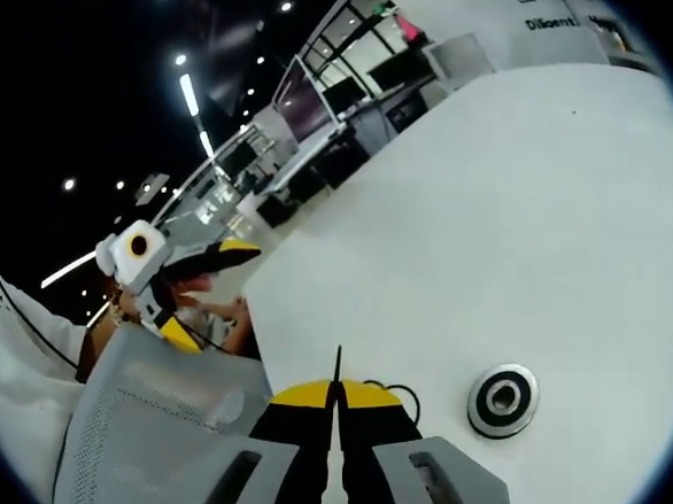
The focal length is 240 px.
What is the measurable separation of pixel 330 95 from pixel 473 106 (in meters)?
2.272

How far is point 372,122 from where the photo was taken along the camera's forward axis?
73.61 inches

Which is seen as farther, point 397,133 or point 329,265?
point 397,133

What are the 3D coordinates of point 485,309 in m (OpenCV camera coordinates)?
(0.109, 0.041, 0.151)

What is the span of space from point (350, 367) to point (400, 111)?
215.3 cm

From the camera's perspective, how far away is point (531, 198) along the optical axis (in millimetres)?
183

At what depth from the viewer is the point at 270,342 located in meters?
0.291

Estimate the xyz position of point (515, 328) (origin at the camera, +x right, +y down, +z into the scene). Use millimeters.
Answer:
(119, 50, 124)

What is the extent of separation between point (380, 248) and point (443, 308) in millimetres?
129

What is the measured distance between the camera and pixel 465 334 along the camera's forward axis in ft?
0.485

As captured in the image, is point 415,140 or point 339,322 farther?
point 415,140

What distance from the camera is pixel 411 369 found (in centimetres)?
15.6

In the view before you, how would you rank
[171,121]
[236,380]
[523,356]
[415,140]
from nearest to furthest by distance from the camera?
1. [523,356]
2. [236,380]
3. [415,140]
4. [171,121]

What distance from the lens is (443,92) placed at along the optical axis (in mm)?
1475

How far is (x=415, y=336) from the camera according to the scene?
0.575 ft

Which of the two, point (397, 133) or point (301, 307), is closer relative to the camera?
point (301, 307)

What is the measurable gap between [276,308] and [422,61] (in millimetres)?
2563

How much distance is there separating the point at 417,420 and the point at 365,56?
161.16 inches

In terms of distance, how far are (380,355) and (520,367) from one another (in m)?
0.113

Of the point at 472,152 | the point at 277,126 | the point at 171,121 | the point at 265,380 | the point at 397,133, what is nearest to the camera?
the point at 265,380

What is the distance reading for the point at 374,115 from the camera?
1817 mm

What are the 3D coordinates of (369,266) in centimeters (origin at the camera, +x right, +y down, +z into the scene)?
(3.8, 1.7, 28.0)

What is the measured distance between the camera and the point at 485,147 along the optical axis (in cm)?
30.1
